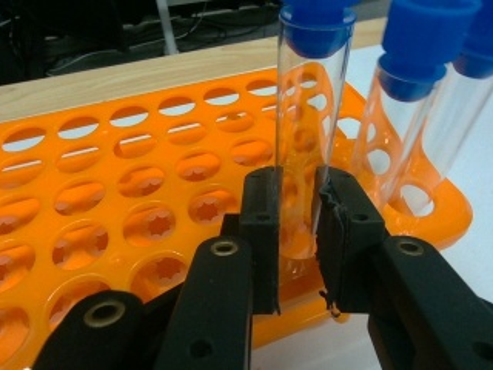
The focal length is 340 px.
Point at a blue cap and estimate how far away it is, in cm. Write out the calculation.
Pixel: (429, 23)
Edges: (384, 38), (457, 54)
Size in pixels = √((457 - 384)² + (54 - 38)²) = 75 px
Actual size ≈ 1.4 cm
Depth = focal length × actual size / size in pixels = 340 × 1.4 / 75 = 6.3 cm
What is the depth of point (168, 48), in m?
1.473
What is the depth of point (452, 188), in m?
0.124
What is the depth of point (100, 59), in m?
1.590
